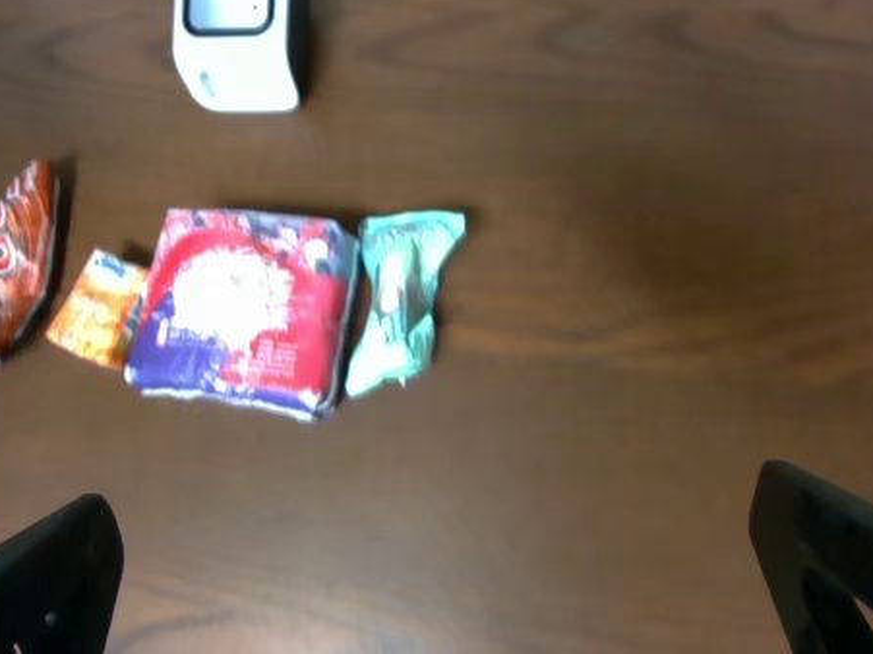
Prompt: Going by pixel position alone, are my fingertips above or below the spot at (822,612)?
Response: The fingertips appear above the spot at (822,612) in the photo.

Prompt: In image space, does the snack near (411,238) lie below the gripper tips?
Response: No.

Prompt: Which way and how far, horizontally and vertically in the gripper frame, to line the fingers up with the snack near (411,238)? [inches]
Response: The gripper should go 0.2 in to the left and 2.3 in down.

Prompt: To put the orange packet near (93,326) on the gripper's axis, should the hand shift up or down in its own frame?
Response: The gripper should go down.

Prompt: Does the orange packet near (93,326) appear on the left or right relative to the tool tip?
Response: Left, I think.

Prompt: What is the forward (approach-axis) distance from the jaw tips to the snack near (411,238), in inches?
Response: About 12.4 in, forward only.

